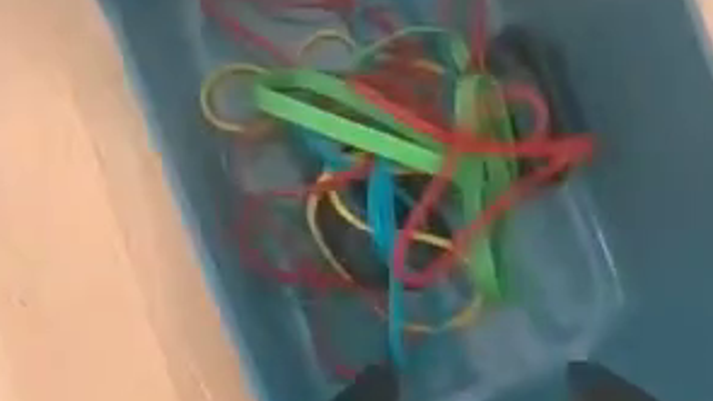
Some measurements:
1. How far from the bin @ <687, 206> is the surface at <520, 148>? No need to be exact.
2 in.
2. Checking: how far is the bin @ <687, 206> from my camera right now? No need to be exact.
9 in.
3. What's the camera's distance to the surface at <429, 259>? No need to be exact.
10 in.
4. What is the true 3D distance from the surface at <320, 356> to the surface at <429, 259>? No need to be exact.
2 in.
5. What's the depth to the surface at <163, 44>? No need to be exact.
10 in.
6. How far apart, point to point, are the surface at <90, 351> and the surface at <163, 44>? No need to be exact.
4 in.
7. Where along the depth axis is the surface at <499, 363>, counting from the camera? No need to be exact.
10 in.
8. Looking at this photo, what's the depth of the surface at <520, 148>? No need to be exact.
10 in.
